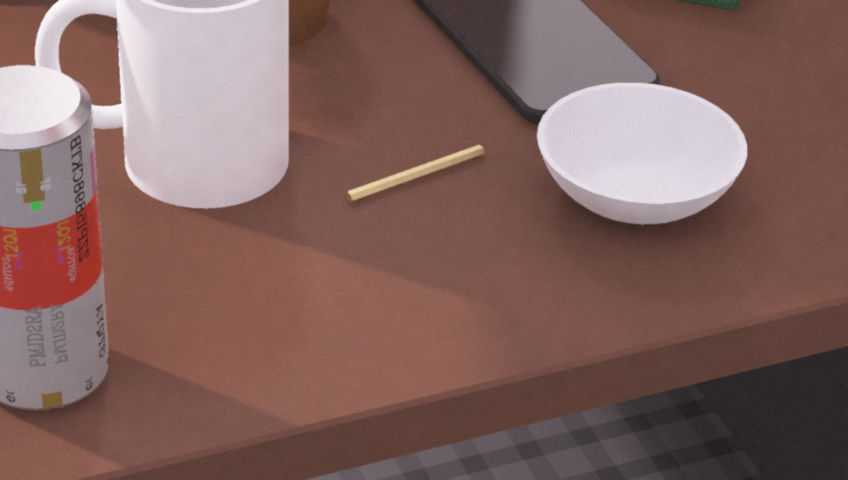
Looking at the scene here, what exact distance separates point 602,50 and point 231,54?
0.225 meters

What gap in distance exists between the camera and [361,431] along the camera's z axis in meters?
0.891

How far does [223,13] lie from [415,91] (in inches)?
6.42

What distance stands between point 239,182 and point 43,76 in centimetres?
17.3

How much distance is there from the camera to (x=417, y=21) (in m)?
1.121

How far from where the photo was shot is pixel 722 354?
946 mm

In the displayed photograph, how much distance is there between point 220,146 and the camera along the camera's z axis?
0.971 meters

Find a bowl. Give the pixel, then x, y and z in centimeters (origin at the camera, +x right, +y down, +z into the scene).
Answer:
[641, 151], at (10.1, -4.1, 102.8)

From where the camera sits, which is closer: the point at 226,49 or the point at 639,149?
the point at 226,49

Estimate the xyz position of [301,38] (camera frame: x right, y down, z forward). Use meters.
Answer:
(-0.061, -0.100, 1.099)

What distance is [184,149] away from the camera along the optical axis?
3.187 ft

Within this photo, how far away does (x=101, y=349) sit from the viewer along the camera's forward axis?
2.887 ft

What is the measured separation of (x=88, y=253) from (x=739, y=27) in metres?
0.419

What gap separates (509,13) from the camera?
43.88 inches

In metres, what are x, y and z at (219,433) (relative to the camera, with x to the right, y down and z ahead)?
(-0.081, 0.076, 0.874)

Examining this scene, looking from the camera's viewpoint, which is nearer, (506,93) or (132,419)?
(132,419)

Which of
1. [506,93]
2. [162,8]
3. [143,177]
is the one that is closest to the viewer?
[162,8]

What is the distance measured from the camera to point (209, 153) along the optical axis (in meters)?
0.972
